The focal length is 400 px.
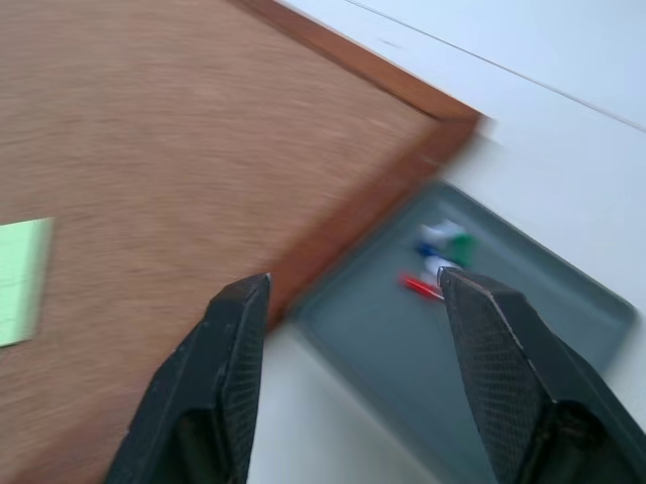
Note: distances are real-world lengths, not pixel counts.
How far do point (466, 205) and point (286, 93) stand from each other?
0.340 ft

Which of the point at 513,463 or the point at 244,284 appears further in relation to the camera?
the point at 244,284

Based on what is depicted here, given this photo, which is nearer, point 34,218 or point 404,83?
point 34,218

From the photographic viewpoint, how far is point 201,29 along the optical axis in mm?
228

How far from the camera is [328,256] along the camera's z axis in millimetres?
149

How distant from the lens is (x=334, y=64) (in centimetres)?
21.3

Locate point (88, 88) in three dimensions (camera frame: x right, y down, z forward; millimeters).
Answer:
(-117, -79, 200)

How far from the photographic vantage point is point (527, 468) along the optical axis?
0.064 metres

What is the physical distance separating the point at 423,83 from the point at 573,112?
9.2 centimetres

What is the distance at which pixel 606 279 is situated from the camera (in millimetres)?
166

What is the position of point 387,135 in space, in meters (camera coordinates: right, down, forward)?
(0.032, -0.051, 0.186)

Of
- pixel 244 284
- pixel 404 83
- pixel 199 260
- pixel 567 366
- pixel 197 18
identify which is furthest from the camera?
pixel 197 18

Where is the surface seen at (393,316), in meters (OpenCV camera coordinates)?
(0.028, 0.027, 0.150)

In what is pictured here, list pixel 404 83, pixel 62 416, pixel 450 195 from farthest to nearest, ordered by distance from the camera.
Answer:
1. pixel 404 83
2. pixel 450 195
3. pixel 62 416

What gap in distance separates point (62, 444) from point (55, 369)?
2.4cm

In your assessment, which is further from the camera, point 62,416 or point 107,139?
point 107,139

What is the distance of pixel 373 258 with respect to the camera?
0.162 metres

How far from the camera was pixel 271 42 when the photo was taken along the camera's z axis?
222mm

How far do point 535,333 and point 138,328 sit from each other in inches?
4.80

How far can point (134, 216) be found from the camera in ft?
0.528

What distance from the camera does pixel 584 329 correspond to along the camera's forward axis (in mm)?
152

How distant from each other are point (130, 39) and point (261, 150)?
4.60 inches

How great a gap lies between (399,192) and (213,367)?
12.0 centimetres
